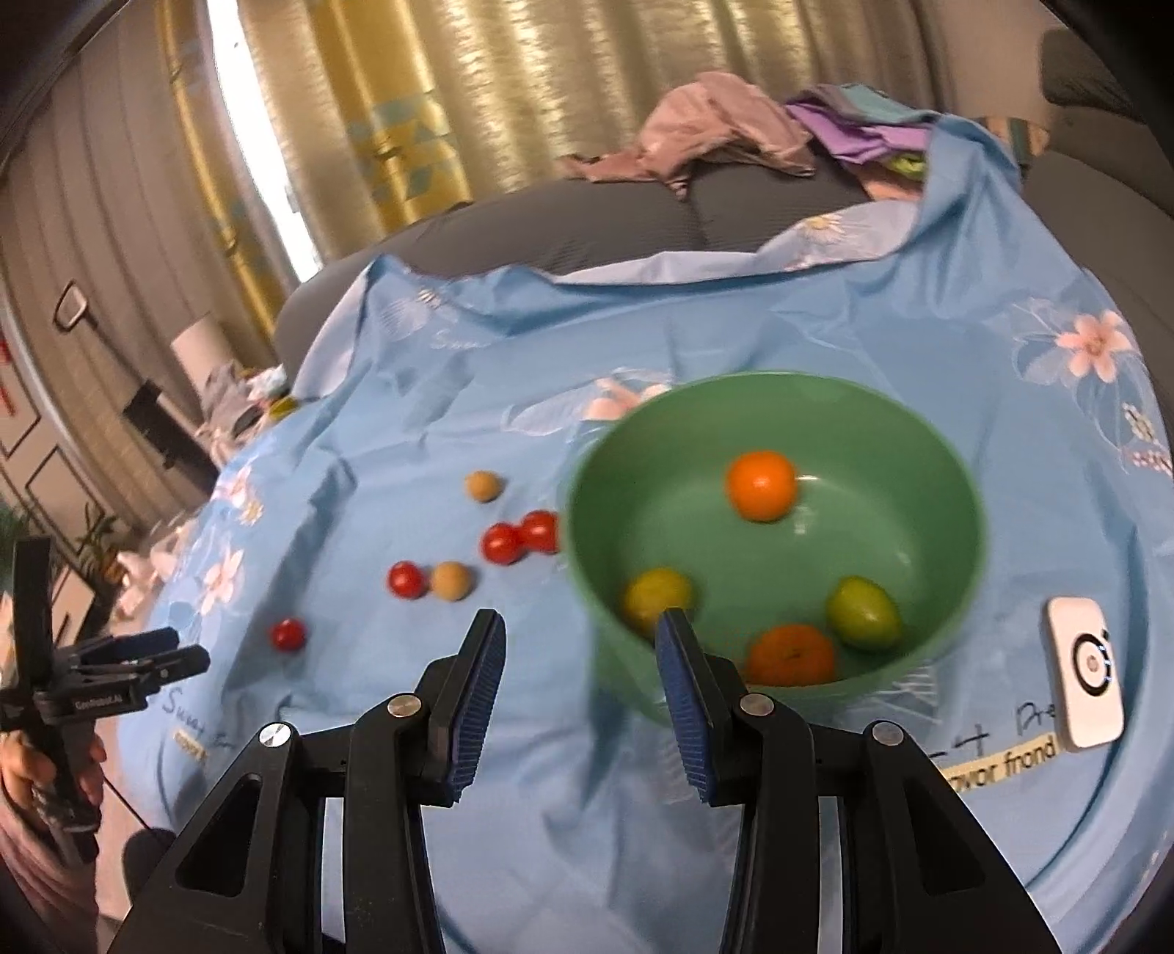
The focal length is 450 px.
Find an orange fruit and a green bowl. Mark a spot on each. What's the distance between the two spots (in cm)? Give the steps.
Orange fruit: pixel (760, 481), depth ≈ 25.3 cm
Green bowl: pixel (886, 508), depth ≈ 22.9 cm
Difference across the image ≈ 7.9 cm
Depth difference = 25.3 - 22.9 = 2.4 cm
Straight-line distance = √(difference across the image² + depth difference²) = √(7.9² + 2.4²) = 8.3 cm
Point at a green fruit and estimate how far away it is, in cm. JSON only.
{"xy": [862, 614], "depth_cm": 17.6}
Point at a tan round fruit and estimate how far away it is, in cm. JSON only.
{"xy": [450, 577], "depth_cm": 28.6}
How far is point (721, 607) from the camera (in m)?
0.236
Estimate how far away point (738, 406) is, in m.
0.270
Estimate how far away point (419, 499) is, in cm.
38.9
